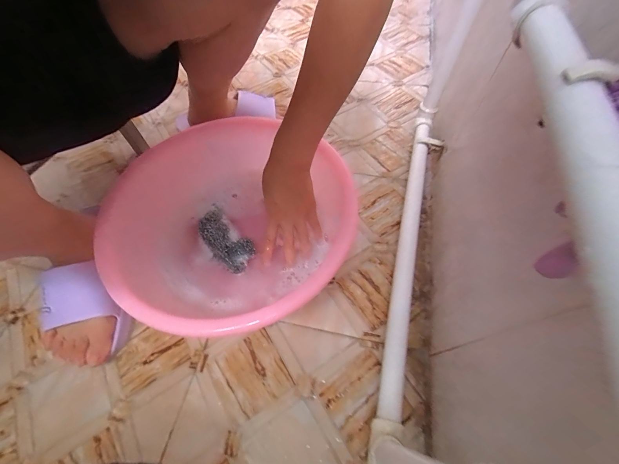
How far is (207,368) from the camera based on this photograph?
37.8 centimetres

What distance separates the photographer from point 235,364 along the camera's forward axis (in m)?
0.379

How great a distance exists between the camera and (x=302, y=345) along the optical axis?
387mm

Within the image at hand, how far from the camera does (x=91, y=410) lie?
1.167ft

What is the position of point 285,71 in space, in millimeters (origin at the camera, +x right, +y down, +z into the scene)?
(-62, -412, 719)

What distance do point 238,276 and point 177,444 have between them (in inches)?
8.28

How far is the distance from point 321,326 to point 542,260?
28.3 centimetres

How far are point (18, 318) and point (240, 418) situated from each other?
1.219 ft

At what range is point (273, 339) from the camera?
393 millimetres

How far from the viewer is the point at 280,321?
405 millimetres

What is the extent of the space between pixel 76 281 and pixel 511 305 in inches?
20.02

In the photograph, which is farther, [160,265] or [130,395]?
[160,265]

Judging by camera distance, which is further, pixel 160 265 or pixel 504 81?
pixel 160 265

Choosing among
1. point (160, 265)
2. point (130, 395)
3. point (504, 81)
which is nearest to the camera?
point (504, 81)

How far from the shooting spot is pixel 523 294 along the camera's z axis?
0.217 meters

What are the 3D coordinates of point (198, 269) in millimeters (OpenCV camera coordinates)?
(-169, 56, 426)

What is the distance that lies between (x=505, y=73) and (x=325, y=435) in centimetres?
46.4

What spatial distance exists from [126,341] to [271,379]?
0.700 ft

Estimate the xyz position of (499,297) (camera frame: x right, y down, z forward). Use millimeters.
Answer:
(168, 58, 249)

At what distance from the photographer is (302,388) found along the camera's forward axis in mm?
361

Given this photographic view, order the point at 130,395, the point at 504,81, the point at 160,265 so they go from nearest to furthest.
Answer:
the point at 504,81
the point at 130,395
the point at 160,265

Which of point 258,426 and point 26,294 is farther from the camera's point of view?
point 26,294

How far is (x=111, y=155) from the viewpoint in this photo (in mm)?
593
